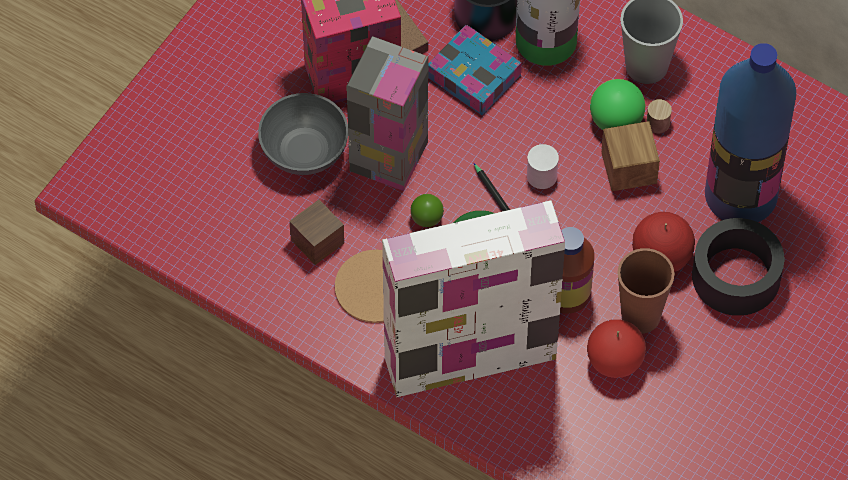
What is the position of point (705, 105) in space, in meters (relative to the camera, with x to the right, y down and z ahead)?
(0.343, -0.164, 4.195)

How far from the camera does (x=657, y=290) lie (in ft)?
13.214

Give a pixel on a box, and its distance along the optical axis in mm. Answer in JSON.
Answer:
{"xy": [387, 113], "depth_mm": 3994}

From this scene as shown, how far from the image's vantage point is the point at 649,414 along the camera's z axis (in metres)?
3.990

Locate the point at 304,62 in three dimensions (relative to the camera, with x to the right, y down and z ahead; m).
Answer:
(-0.146, -0.217, 4.218)

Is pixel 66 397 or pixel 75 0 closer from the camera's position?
pixel 66 397

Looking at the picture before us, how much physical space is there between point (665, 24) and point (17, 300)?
1.141m

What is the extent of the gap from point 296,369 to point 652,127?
0.831 meters

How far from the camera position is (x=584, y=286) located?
4010 millimetres

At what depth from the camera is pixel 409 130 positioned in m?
4.044

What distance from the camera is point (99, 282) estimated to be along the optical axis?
15.930ft

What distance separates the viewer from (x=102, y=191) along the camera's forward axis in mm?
4135

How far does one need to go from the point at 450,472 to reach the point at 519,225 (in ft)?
3.226

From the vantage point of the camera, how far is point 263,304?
4.060m

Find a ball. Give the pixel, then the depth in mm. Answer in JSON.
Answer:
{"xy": [617, 104], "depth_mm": 4122}

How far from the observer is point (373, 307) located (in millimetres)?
4054

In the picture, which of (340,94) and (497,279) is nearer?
(497,279)

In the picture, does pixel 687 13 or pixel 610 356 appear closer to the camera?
pixel 610 356

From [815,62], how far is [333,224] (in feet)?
2.635
